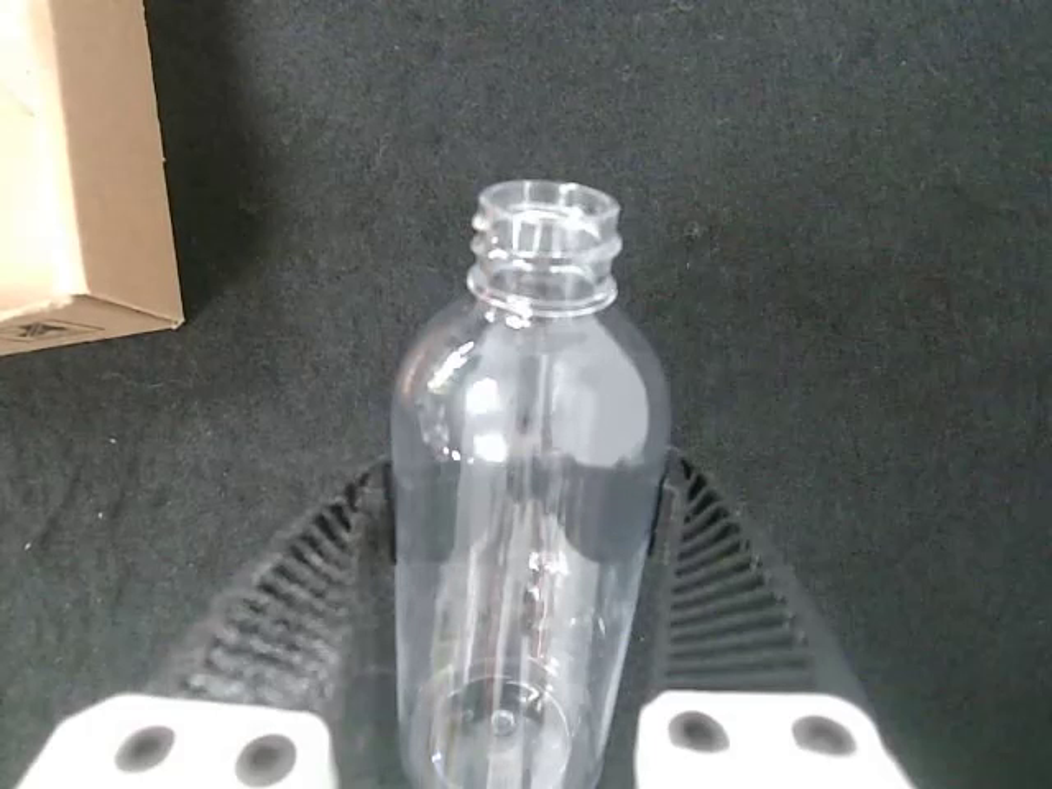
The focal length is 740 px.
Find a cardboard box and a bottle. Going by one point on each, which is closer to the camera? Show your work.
Cardboard box: pixel (86, 226), depth ≈ 17.8 cm
Bottle: pixel (531, 410), depth ≈ 11.3 cm
Compare the depths: 11.3 < 17.8
Closer: bottle
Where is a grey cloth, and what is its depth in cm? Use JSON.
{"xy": [827, 168], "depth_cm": 21.8}
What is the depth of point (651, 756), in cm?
7.5
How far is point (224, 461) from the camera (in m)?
0.221
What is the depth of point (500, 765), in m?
0.127
